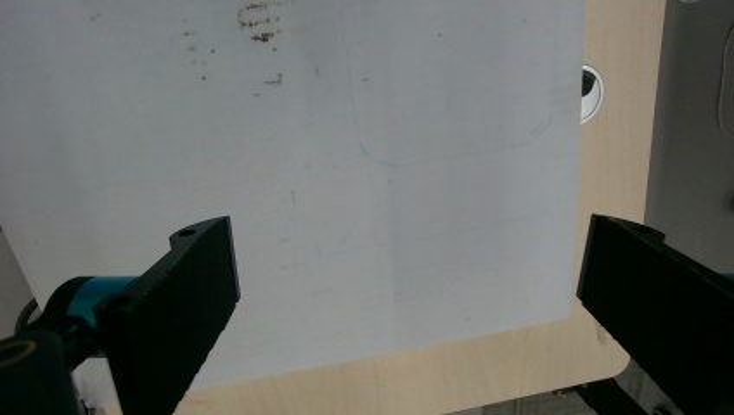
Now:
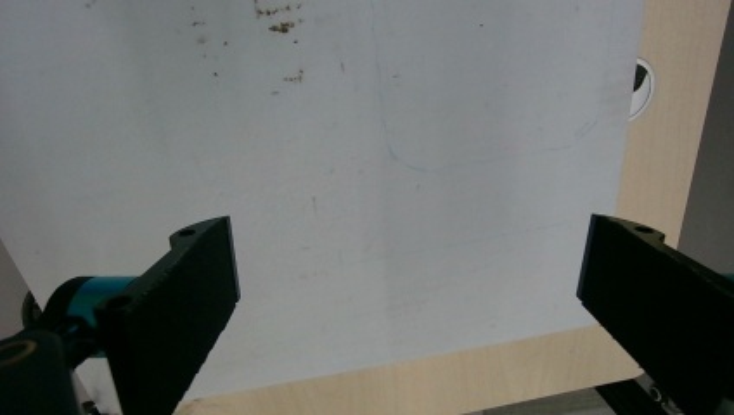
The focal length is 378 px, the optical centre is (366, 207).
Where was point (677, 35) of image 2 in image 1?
[619, 46]
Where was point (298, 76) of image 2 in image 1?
[277, 80]
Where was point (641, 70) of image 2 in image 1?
[590, 76]
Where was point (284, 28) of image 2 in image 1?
[265, 37]
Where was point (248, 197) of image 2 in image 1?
[232, 191]
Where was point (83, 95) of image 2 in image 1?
[85, 97]
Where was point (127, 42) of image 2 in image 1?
[126, 50]
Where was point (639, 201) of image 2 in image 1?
[601, 198]
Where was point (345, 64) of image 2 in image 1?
[319, 69]
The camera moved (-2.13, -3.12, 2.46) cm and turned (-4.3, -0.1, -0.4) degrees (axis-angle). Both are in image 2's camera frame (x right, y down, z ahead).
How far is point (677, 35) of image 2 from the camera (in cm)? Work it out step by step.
In image 1: (619, 46)
Lens distortion: small
Corrected for the turn = (619, 46) rotated by (4.3, 0.1, 0.4) degrees = (630, 13)
Disparity in x = 630 - 677 = -47 px
Pixels from centre = 630 - 366 = 264 px
Depth = (focal length · move right - pixels from centre · move ahead) / disparity = (378 · (-2.13) - 264 · 2.46) / (-47) = (-805.14 - 649.44) / (-47) = -1454.58 / (-47) = 30.9 cm
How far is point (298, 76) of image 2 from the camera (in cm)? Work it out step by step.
In image 1: (277, 80)
Lens distortion: small
Corrected for the turn = (277, 80) rotated by (4.3, 0.1, 0.4) degrees = (276, 47)
Disparity in y = 47 - 76 = -29 px
Pixels from centre = 47 - 207 = -160 px
Depth = (focal length · move down - pixels from centre · move ahead) / disparity = (378 · (-3.12) - (-160) · 2.46) / (-29) = (-1179.36 - (-393.6)) / (-29) = -785.76 / (-29) = 27.1 cm
